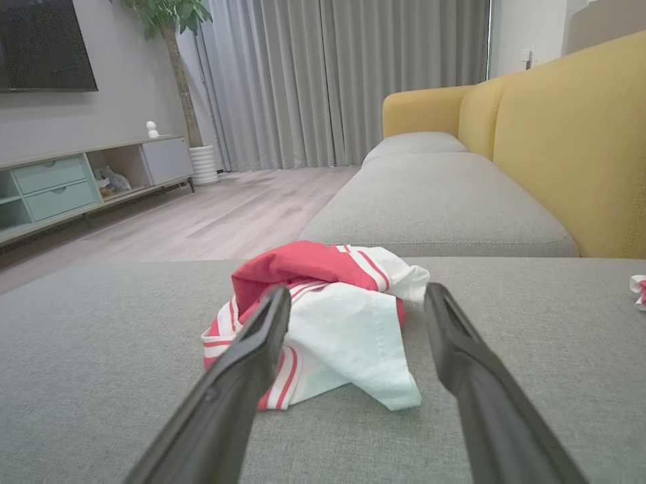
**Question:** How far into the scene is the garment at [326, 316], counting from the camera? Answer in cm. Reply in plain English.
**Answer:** In this image, the depth of the garment at [326, 316] is roughly 22.4 cm.

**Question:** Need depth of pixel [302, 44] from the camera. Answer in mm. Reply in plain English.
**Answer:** The depth of pixel [302, 44] is 3453 mm.

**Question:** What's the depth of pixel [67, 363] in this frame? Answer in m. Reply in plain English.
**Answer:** Along the camera's viewing axis, pixel [67, 363] is 0.309 m out.

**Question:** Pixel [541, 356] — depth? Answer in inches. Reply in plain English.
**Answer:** Relative to the camera, pixel [541, 356] sits at a depth of 9.1 in.

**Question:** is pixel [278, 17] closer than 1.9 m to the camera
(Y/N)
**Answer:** N.

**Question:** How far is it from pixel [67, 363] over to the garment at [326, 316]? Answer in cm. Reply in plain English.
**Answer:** The distance separating pixel [67, 363] and the garment at [326, 316] is roughly 25.7 cm.

